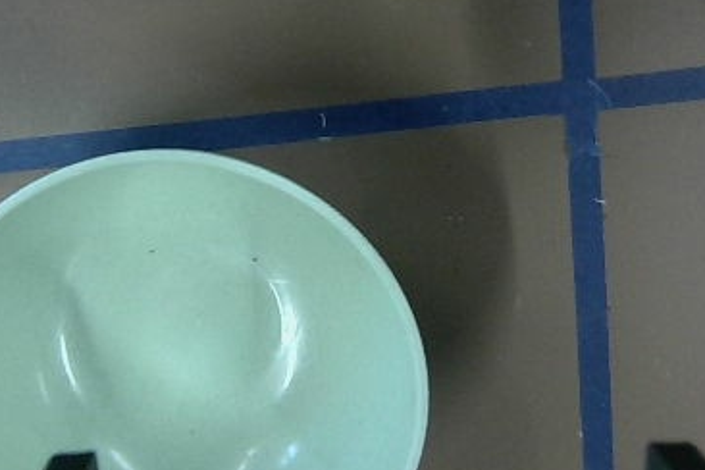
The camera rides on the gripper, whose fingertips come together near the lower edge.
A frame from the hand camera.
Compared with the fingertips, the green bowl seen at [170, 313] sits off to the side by 5.4 cm to the left.
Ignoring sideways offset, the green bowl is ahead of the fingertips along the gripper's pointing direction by 12.4 cm.
